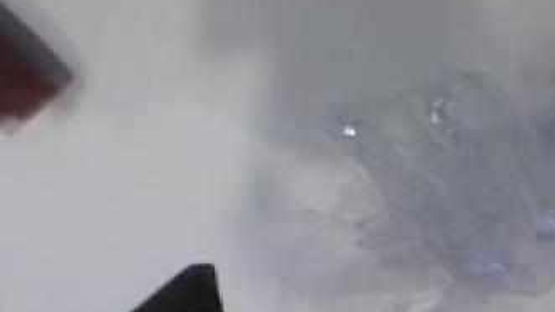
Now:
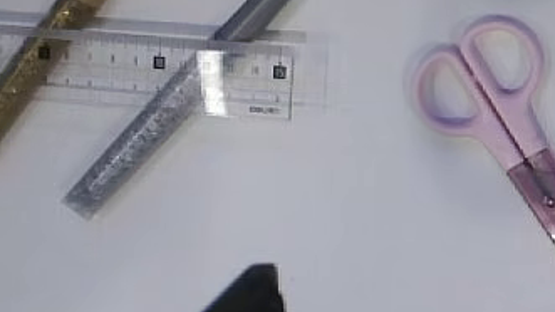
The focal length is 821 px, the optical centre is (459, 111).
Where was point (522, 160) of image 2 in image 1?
out of view
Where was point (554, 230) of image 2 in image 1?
out of view
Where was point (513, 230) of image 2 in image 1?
out of view
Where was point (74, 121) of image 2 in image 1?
out of view
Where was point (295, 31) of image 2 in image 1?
out of view
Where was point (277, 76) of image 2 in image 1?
out of view
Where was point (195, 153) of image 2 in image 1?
out of view
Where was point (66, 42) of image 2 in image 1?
out of view
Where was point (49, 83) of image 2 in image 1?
out of view
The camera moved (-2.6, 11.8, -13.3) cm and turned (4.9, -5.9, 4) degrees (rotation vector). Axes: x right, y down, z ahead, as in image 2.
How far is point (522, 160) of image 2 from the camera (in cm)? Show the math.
Same point in image 1: out of view, so can't triangulate
Estimated depth ≈ 31.4 cm
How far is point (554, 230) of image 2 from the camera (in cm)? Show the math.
Same point in image 1: out of view, so can't triangulate
Estimated depth ≈ 31.5 cm
